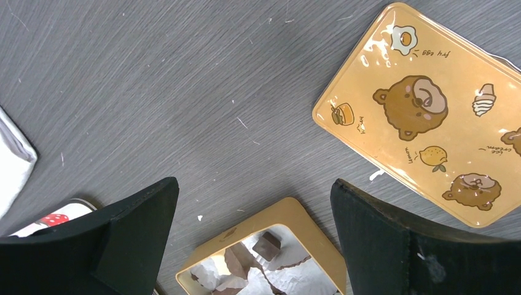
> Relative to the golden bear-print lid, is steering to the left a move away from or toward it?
away from
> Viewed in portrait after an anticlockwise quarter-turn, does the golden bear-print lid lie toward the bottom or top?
top
